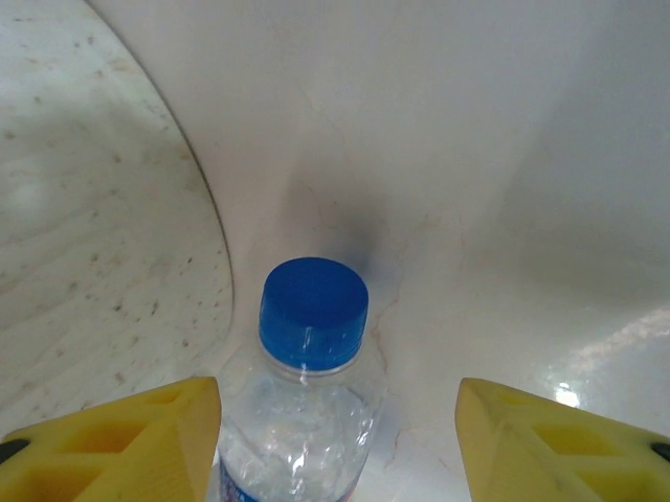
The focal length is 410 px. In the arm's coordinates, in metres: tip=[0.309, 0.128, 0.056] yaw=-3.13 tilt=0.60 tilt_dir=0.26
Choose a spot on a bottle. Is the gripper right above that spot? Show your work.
Bottle: pixel (304, 389)
Going straight down, the gripper lands at: (419, 294)
Gap right in the picture ≈ -0.017 m
Gap up in the picture ≈ -0.020 m
Picture right, in the arm's axes = (cos(yaw), sin(yaw)) = (cos(-3.13), sin(-3.13)) = (-1.000, -0.012)
Picture up, in the arm's axes = (-sin(yaw), cos(yaw)) = (0.012, -1.000)
Move = gap right × picture right + gap up × picture up = -0.017 × (-1.000, -0.012) + (-0.020) × (0.012, -1.000) = (0.017, 0.020) m
New position = tip + move = (0.309, 0.128) + (0.017, 0.020) = (0.326, 0.148) m
Distance to move = √(0.017² + 0.020²) = 0.026 m
Lined up (within 0.02 m)? 0.026 ≥ 0.02, so no
